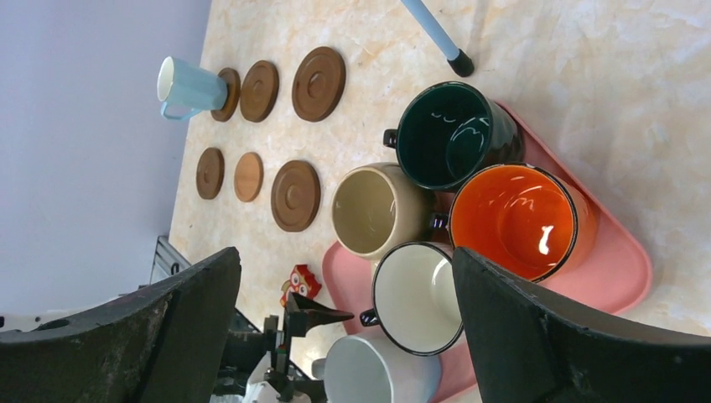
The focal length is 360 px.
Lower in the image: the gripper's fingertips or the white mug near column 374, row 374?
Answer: the white mug near column 374, row 374
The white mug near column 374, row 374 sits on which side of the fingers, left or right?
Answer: right
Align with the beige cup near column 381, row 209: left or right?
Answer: right
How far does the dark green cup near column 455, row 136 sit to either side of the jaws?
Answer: 10.6 cm right
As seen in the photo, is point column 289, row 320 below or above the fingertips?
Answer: below
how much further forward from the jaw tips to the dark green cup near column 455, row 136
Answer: approx. 21.0 cm
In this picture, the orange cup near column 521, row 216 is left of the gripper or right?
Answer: right
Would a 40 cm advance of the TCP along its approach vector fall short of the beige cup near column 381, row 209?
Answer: no
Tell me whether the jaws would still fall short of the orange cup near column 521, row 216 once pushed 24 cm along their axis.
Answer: no
